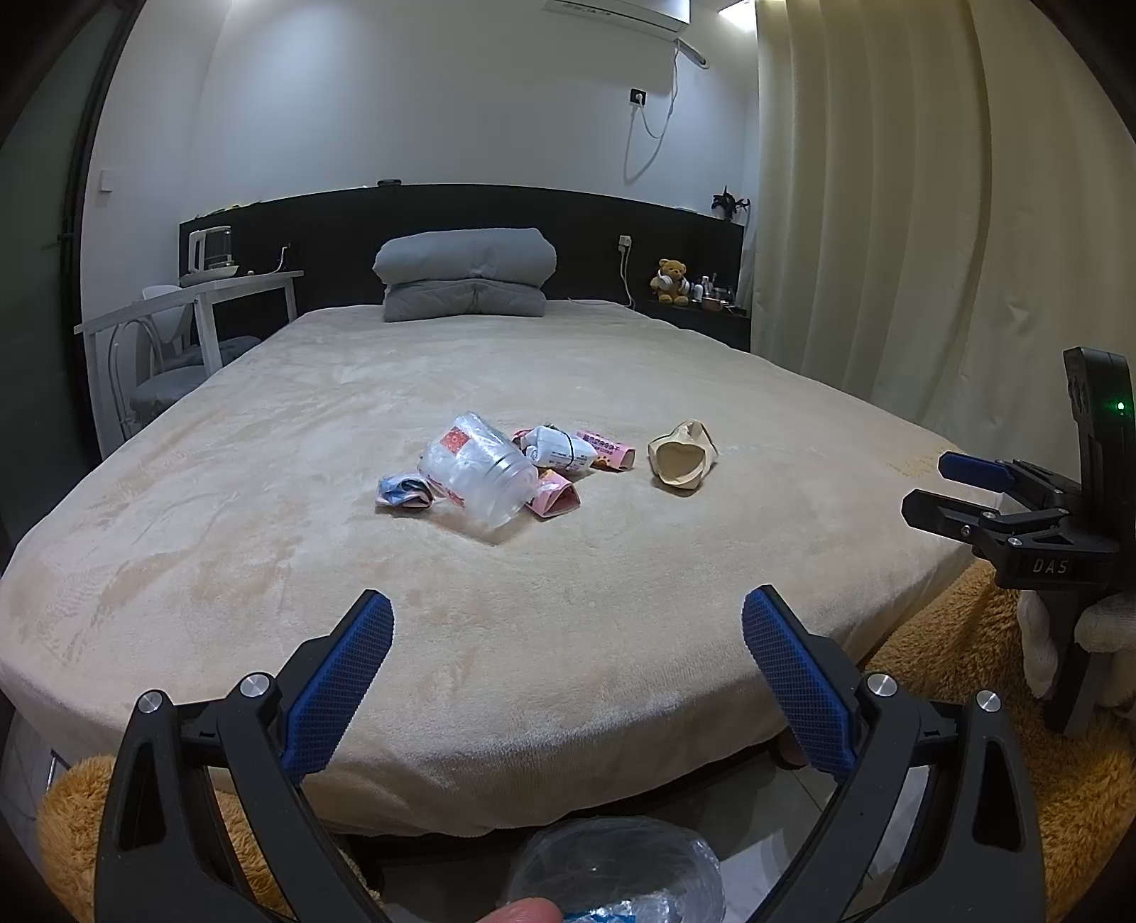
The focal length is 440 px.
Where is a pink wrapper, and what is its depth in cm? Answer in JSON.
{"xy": [554, 498], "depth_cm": 35.8}
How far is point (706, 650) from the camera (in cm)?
27.4
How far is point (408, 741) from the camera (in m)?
0.202
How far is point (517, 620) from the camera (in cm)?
27.4
